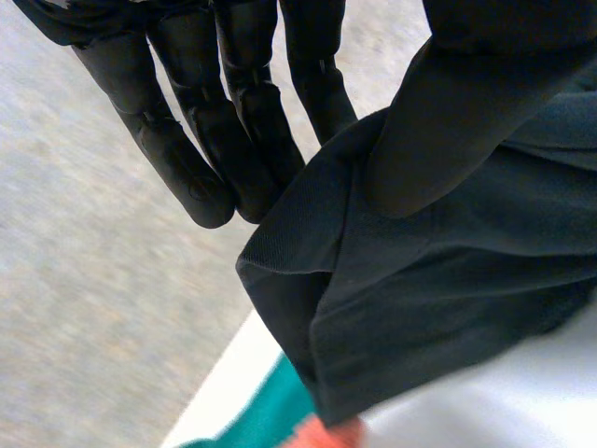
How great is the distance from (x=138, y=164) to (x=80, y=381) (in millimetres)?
322

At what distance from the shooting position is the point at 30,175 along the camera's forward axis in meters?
0.482

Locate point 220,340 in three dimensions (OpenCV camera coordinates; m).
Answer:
(-0.133, 0.191, 0.618)

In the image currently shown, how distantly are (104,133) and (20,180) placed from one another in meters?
0.124

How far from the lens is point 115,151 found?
0.529 meters

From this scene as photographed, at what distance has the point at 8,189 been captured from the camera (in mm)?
472

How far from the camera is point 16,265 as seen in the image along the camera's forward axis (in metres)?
0.477

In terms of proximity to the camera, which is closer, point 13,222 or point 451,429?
point 451,429

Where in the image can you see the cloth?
(448, 299)

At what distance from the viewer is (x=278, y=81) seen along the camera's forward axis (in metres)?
0.650

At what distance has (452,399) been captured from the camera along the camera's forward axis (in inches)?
10.95

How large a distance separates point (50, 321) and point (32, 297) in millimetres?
41

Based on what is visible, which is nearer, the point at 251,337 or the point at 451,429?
the point at 451,429

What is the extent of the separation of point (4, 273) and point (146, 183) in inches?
8.44

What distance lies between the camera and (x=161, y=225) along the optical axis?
56.4 centimetres

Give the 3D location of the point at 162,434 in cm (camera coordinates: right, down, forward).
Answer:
(-21.7, 32.9, 57.7)

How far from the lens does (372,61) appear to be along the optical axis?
0.743m
